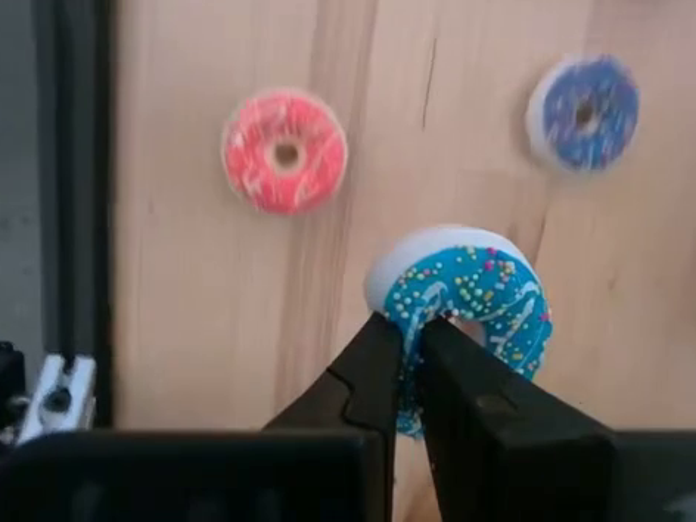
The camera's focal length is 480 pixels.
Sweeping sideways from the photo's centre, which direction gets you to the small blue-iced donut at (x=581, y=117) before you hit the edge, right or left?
Right
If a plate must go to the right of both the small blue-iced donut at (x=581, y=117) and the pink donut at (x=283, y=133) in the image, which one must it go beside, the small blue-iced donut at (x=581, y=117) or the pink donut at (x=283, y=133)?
The small blue-iced donut
